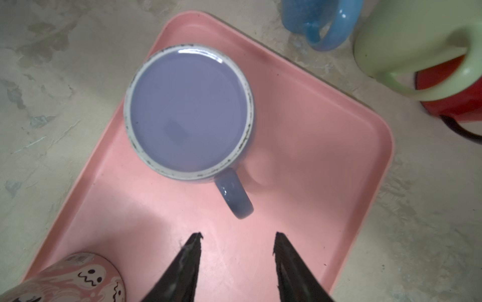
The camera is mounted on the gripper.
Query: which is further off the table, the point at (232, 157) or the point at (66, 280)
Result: The point at (232, 157)
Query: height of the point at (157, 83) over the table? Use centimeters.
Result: About 8.8 centimetres
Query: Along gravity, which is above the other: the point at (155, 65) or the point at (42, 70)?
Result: The point at (155, 65)
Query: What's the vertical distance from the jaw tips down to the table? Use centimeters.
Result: About 8.8 centimetres
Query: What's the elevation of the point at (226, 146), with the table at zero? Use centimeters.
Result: About 8.8 centimetres
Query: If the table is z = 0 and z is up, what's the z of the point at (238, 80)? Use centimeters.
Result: About 8.9 centimetres
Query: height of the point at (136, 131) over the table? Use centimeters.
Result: About 8.9 centimetres
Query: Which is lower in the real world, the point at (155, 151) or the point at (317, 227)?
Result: The point at (317, 227)
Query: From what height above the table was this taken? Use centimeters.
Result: About 18.5 centimetres
